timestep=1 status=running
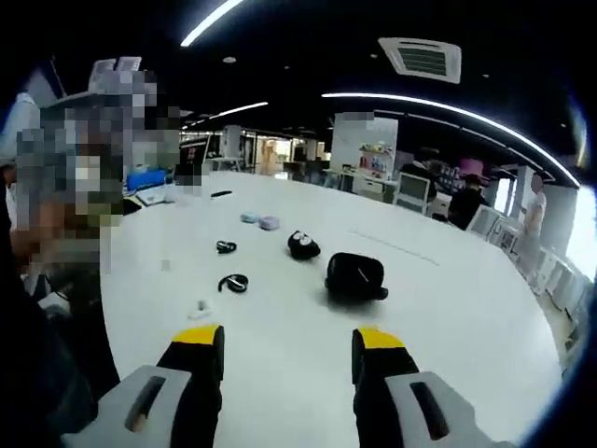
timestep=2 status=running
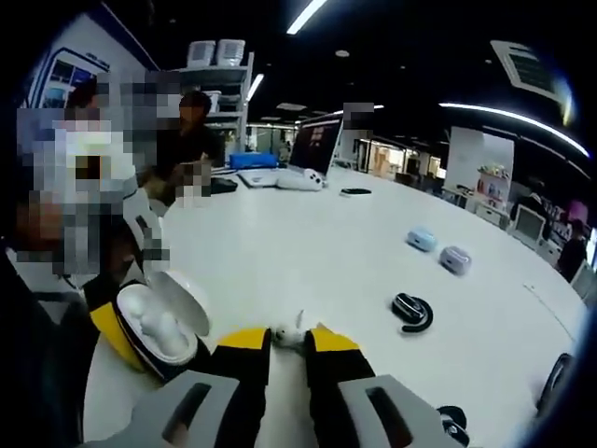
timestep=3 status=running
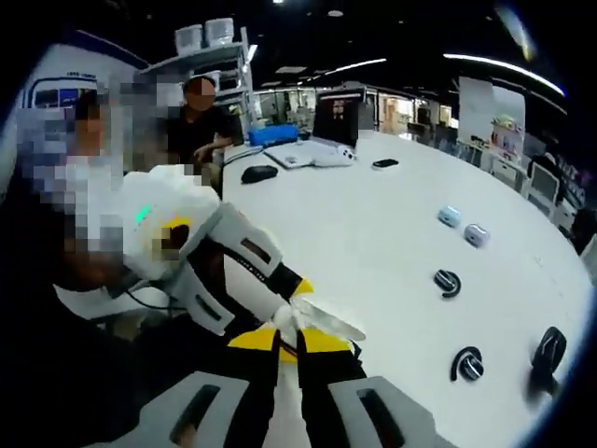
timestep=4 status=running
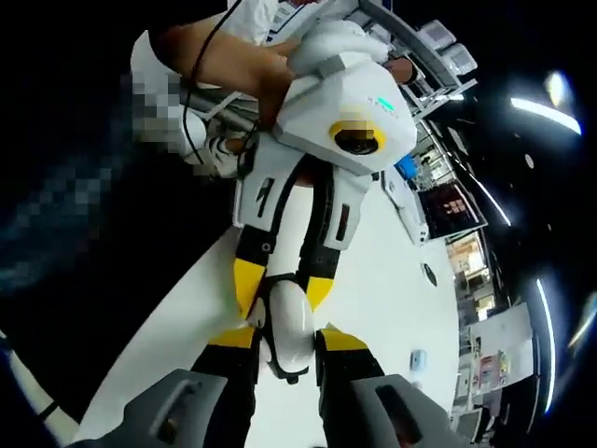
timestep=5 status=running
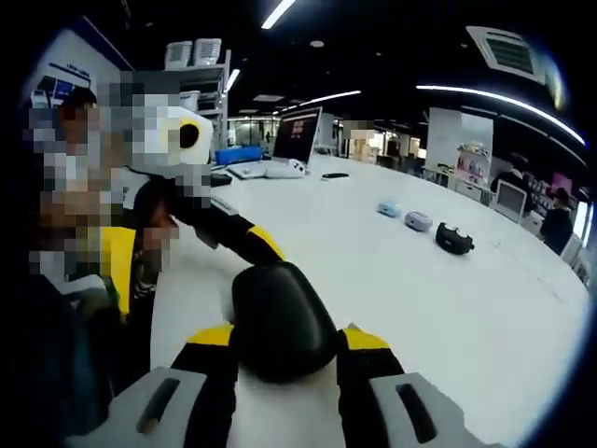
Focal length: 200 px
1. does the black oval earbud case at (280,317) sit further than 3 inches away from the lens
Yes
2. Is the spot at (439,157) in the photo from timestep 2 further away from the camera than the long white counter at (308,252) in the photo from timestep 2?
Yes
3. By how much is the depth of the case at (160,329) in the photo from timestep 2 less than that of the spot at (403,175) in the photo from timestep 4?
29.9 inches
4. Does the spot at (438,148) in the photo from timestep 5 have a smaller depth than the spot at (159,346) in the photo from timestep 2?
No
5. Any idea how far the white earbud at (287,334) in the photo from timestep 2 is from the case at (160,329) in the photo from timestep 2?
3.1 inches
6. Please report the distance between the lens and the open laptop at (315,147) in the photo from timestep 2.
26.1 inches
